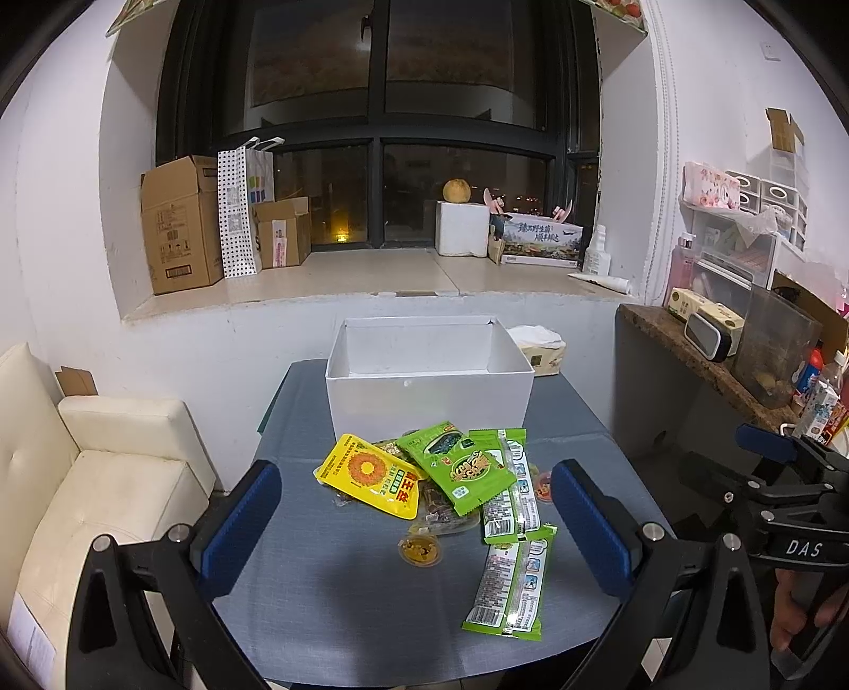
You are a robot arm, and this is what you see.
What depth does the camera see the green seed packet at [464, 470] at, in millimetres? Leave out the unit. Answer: 356
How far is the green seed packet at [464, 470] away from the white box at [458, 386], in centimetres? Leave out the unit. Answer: 11.9
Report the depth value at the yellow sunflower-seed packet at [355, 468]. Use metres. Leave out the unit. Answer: 0.387
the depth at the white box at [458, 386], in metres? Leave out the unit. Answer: 0.432
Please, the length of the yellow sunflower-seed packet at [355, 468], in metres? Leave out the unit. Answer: 0.123
